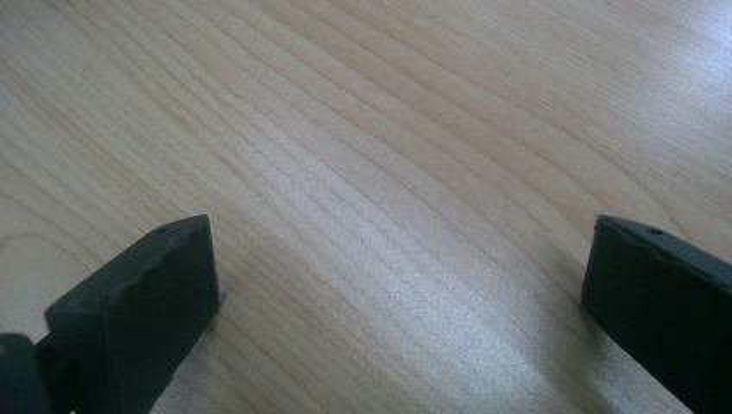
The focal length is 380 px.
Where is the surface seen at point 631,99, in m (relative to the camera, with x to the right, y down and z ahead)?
(0.089, -0.036, 0.125)

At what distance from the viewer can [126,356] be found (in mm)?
56

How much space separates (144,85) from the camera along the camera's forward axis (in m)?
0.128

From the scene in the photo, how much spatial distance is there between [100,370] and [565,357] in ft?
0.308

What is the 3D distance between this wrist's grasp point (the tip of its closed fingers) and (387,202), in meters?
0.009

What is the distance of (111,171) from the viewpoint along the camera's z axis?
0.370 ft

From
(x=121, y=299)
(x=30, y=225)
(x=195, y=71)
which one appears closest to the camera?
(x=121, y=299)

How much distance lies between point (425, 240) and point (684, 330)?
0.056 metres

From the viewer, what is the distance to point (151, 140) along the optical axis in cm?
11.8

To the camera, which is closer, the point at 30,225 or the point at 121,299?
the point at 121,299

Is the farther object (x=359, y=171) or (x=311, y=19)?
(x=311, y=19)

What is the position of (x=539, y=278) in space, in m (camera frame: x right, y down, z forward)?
(0.046, 0.019, 0.098)

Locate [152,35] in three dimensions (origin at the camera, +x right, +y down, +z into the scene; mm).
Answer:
(-80, -64, 139)

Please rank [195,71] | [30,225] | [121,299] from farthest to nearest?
[195,71]
[30,225]
[121,299]

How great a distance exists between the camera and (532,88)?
0.127m

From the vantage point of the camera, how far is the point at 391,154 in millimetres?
115

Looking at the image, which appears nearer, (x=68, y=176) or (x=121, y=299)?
(x=121, y=299)

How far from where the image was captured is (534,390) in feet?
0.283

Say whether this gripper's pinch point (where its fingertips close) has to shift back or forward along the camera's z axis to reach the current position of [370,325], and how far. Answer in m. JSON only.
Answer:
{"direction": "back", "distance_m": 0.020}

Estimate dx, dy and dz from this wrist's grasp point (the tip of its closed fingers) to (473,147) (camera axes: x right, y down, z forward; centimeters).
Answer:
(2.5, -2.5, 0.4)

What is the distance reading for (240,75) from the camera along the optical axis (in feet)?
0.427

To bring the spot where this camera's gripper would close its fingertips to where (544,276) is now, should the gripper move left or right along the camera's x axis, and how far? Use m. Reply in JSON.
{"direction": "right", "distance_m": 0.038}

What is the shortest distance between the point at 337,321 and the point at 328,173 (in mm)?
43

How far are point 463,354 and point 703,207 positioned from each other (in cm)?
8.3

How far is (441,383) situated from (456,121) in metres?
0.077

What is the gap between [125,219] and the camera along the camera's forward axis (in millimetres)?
106

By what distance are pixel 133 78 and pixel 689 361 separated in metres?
0.166
